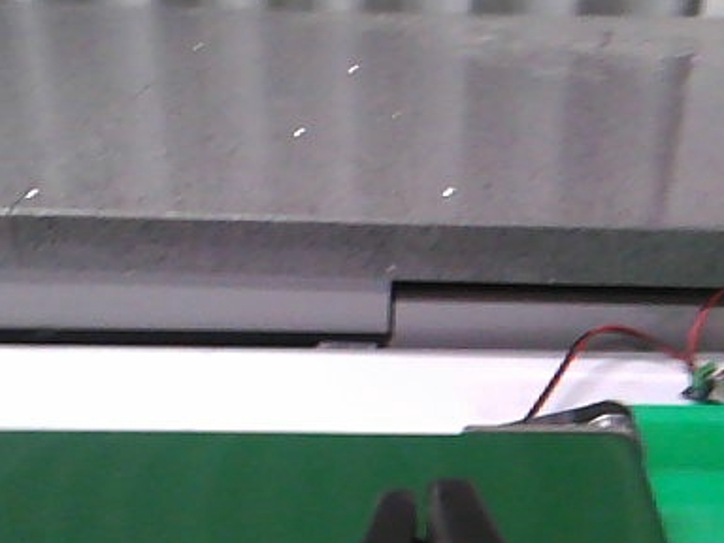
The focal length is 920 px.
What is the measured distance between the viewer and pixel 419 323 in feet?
1.606

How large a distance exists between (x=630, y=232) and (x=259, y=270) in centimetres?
18.7

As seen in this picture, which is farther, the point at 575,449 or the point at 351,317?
the point at 351,317

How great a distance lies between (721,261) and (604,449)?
0.182 m

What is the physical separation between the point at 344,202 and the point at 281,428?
122 mm

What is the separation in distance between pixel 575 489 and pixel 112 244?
27.5 centimetres

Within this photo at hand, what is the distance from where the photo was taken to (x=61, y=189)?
493 millimetres

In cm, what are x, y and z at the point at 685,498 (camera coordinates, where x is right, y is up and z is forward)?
(13.4, -9.4, 37.1)

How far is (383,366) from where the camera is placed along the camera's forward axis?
1.566ft

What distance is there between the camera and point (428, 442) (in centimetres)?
32.1

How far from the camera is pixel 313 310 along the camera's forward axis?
19.38 inches

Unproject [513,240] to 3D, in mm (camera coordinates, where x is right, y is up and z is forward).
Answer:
(75, 16, 455)

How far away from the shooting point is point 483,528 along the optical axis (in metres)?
0.098

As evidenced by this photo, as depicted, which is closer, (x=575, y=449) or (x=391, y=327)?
(x=575, y=449)

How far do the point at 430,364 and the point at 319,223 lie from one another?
0.306 feet

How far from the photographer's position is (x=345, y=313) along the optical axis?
0.492 meters

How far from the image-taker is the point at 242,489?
304mm

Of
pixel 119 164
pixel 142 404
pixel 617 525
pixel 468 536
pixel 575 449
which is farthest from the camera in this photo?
pixel 119 164

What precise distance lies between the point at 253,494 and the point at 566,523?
10.1cm

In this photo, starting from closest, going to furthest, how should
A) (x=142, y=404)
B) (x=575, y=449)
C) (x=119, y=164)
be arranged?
(x=575, y=449) → (x=142, y=404) → (x=119, y=164)

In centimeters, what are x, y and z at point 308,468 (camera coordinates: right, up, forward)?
(-1.8, -6.7, 31.1)

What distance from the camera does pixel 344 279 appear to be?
48.1cm

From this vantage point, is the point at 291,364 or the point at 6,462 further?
the point at 291,364
